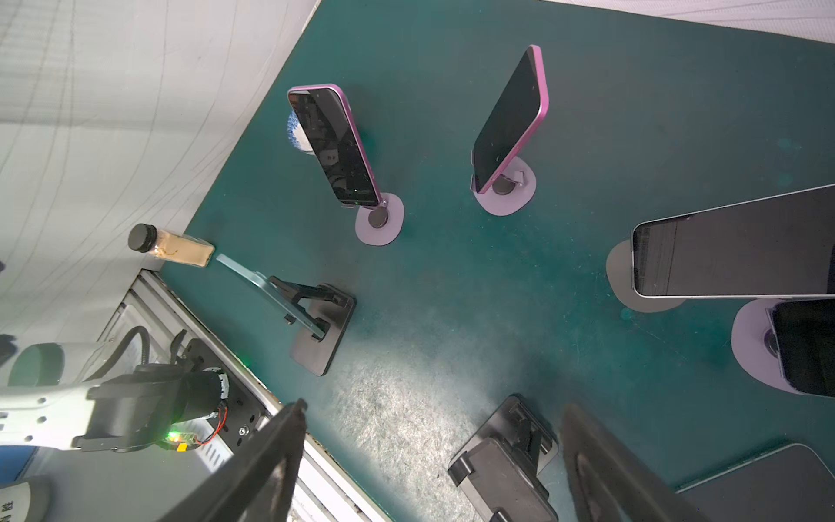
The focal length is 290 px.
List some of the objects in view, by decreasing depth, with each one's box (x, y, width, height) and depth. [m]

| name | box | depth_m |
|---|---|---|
| spice jar | [128, 224, 86, 43] | 0.473 |
| pink phone stand | [355, 192, 49, 54] | 0.463 |
| black phone stand | [268, 276, 89, 100] | 0.445 |
| pink phone stand | [471, 156, 66, 60] | 0.416 |
| pink phone stand | [605, 240, 81, 73] | 0.354 |
| pink smartphone | [287, 84, 94, 123] | 0.321 |
| pink phone stand | [731, 299, 70, 95] | 0.306 |
| pink smartphone | [472, 45, 76, 149] | 0.280 |
| black phone stand | [448, 395, 110, 127] | 0.245 |

